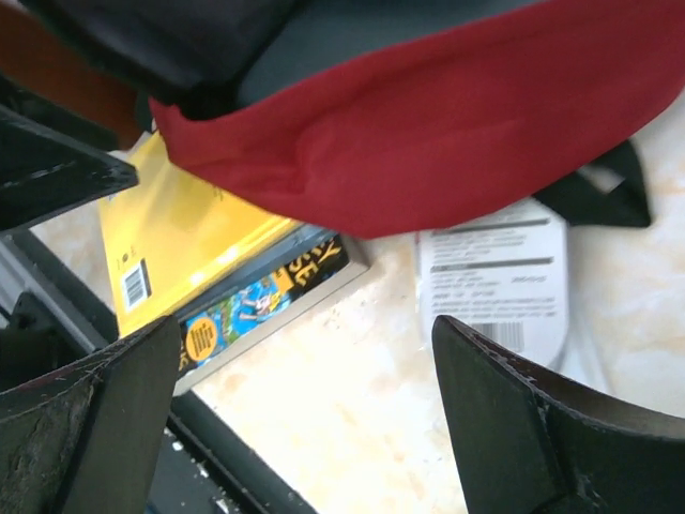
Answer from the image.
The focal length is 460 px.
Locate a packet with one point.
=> [497, 278]
